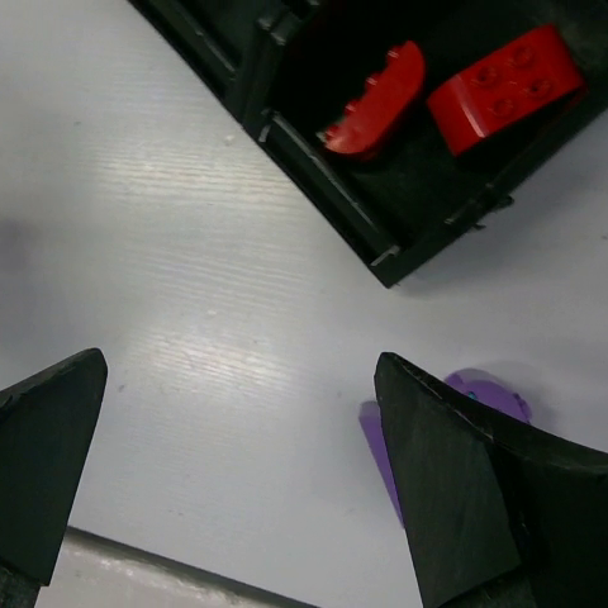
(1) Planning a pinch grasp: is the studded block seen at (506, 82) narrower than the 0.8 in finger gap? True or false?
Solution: false
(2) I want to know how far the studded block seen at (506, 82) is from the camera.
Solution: about 8.7 in
